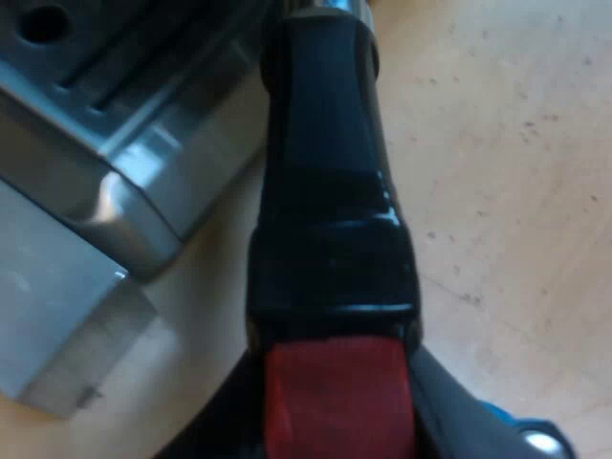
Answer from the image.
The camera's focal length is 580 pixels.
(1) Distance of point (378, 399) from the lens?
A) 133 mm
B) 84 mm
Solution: B
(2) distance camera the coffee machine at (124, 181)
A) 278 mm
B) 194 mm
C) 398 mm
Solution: B
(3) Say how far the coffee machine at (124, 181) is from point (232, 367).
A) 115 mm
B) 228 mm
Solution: A
